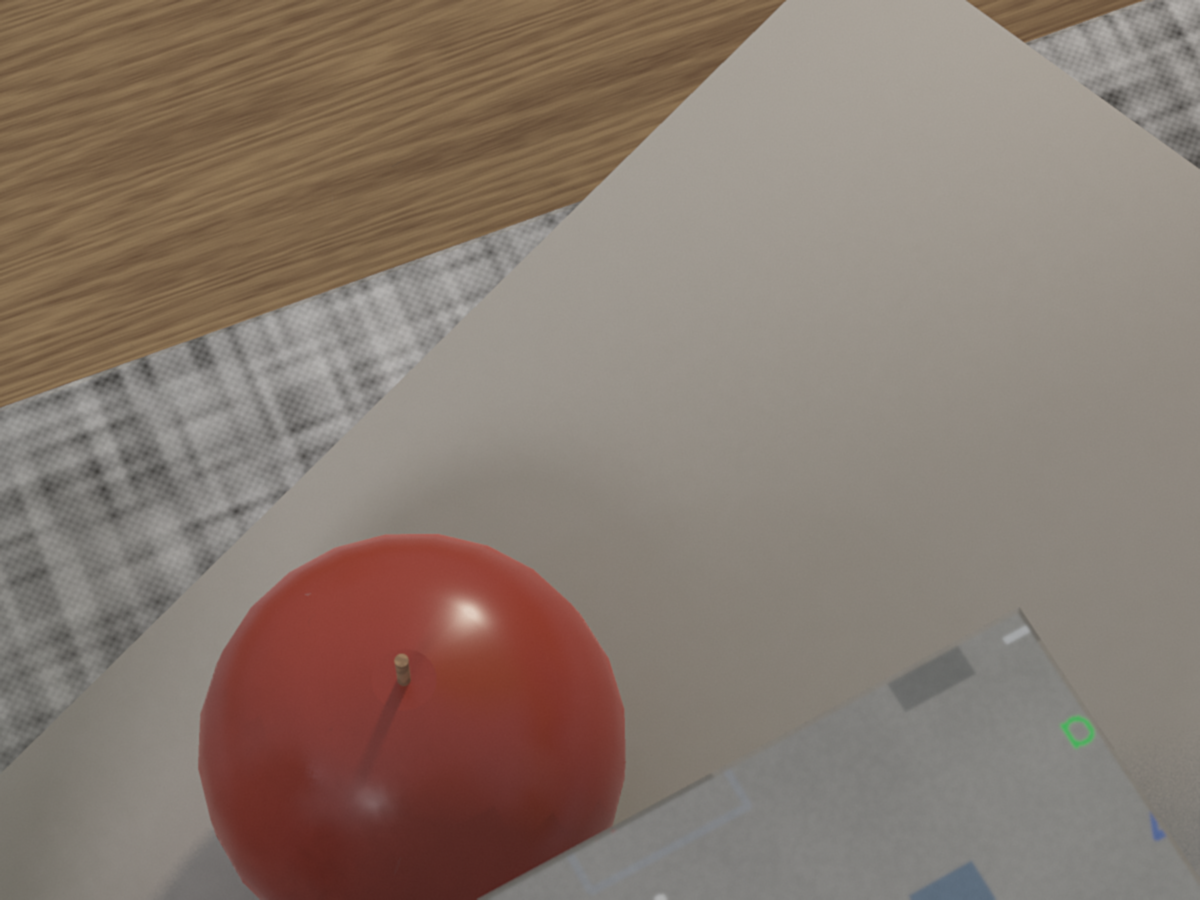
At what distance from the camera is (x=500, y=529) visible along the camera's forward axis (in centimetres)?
63.7

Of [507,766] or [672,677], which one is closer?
[507,766]

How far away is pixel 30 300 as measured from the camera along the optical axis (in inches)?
57.44

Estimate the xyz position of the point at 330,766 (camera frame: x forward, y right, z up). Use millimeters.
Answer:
(537, -50, -58)

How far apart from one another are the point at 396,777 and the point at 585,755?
0.126 feet

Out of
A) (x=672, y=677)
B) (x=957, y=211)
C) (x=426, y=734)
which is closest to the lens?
(x=426, y=734)

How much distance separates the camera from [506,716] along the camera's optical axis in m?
0.54

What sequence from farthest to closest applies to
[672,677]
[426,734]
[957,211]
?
[957,211], [672,677], [426,734]

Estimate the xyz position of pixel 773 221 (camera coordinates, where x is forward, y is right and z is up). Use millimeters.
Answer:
(669, 40, 52)

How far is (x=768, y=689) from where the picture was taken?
622mm

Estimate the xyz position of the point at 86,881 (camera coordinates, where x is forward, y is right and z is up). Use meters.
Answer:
(0.603, -0.106, -0.089)

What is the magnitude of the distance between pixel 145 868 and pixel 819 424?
17.6 cm

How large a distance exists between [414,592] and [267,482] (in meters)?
0.10

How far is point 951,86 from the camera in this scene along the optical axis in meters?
0.69

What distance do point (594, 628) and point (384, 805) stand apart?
10.3cm

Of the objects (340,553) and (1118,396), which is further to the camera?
(1118,396)

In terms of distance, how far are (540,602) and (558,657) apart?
13 mm

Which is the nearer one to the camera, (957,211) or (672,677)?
(672,677)

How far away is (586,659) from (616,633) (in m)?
0.07

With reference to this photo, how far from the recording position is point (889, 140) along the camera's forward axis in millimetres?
679

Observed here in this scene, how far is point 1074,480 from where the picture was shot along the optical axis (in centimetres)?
64.4

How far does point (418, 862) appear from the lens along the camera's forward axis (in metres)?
0.54

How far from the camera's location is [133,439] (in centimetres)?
64.5
